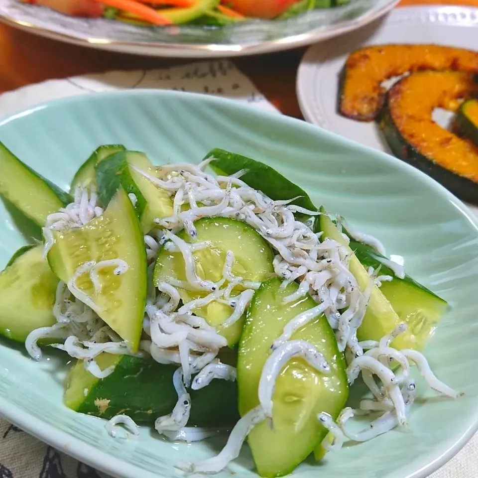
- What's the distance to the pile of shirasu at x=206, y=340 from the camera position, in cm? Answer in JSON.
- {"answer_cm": 20.4}
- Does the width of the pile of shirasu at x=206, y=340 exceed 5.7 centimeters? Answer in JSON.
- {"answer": true}
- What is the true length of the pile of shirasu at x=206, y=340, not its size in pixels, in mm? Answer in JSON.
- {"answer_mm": 124}
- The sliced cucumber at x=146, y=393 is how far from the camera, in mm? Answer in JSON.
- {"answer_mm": 206}
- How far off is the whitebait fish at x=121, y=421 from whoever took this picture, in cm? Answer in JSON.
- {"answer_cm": 20.5}
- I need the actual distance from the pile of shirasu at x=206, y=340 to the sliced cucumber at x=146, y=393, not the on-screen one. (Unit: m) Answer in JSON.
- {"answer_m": 0.022}
